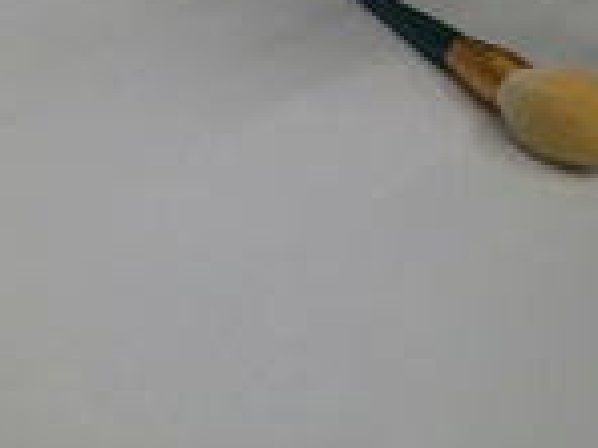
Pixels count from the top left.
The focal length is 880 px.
> From where this photo was taken, how far away is the spot at column 94, row 328 in millimeters? Return JSON.
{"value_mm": 248}
> Check whether the camera can see a brush. Return JSON.
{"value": true}
> distance from camera to the spot at column 86, row 82 in millimeters? Return JSON.
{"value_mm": 369}
